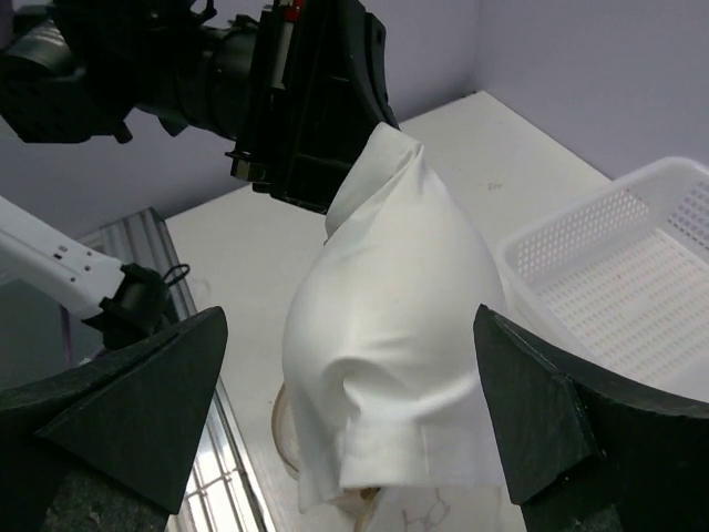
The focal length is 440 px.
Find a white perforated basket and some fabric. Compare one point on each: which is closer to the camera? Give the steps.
White perforated basket: pixel (609, 274), depth: about 61.7 cm
Fabric: pixel (384, 392), depth: about 15.7 cm
Comparison: 15.7 < 61.7
Closer: fabric
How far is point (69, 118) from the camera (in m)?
0.255
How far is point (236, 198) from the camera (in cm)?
78.9
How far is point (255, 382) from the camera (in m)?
0.568
